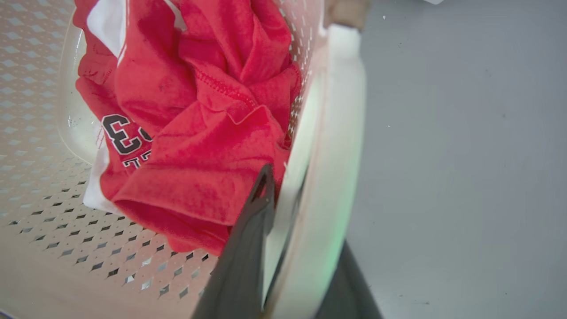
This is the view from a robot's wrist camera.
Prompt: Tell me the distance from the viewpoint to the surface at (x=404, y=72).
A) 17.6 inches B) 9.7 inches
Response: A

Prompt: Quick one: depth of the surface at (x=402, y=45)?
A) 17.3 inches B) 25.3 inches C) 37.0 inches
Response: A

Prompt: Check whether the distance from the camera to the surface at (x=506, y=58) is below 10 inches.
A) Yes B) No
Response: B

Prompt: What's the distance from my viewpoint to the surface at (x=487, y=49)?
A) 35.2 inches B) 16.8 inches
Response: B

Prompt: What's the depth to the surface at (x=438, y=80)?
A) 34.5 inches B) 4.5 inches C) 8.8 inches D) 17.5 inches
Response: D

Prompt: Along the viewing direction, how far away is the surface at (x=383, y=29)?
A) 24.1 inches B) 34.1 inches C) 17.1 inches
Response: C

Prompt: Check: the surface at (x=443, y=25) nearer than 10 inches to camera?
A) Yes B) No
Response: B

